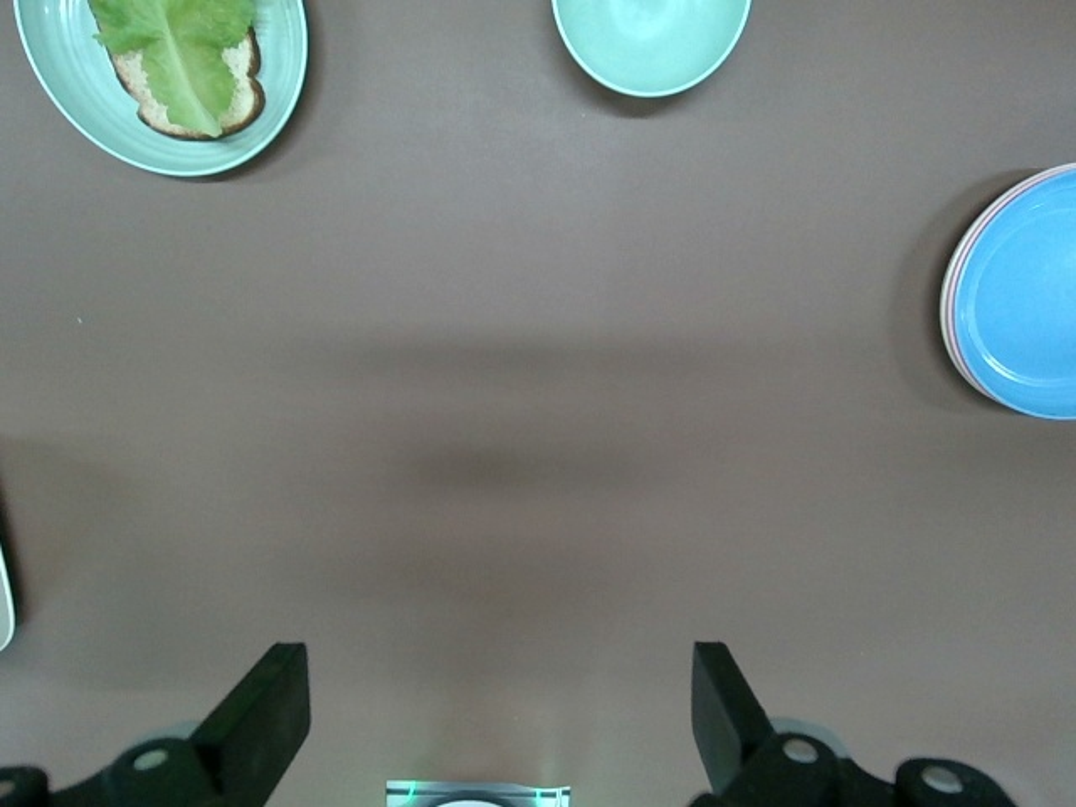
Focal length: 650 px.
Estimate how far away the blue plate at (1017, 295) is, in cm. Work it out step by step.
Physical size ≈ 17.5 cm
Edge pixels: (1007, 192), (1007, 406)
Size in pixels = 406 - 192 = 214 px
Distance from the camera = focal length * physical size / size in pixels = 650 * 17.5 / 214 = 53.2 cm
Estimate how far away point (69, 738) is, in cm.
65.6
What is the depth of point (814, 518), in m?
0.598
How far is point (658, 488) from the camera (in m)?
0.585
